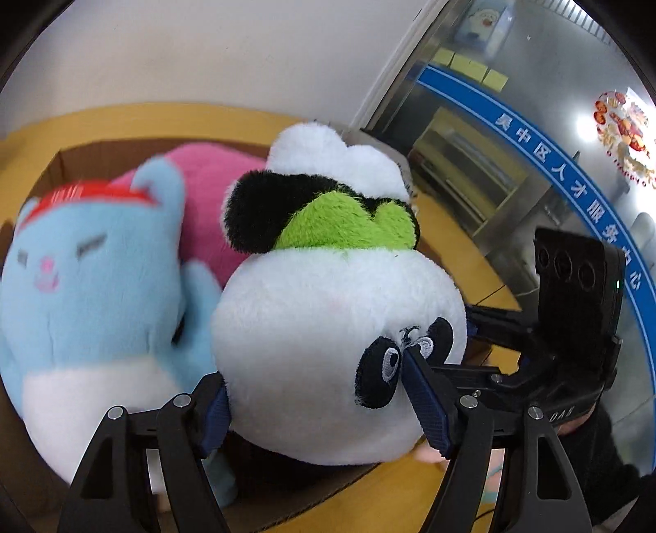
depth of the spot at pixel (180, 417):
6.7 cm.
measured distance the panda plush seen at (328, 336) to the spot at pixel (345, 105):
102.7 cm.
